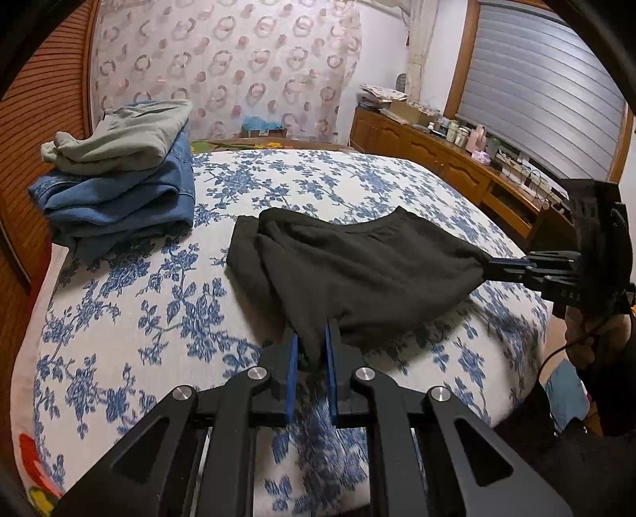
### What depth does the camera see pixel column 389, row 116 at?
Roughly 162.7 centimetres from the viewpoint.

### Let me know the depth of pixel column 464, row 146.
I'd estimate 135.1 centimetres.

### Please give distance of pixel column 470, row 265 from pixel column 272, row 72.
Straight line: 206.1 centimetres.

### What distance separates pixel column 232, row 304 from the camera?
Pixel column 232, row 304 sits about 16.9 centimetres away.

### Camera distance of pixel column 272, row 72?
Around 147.0 centimetres.

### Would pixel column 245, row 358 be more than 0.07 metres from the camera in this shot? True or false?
True

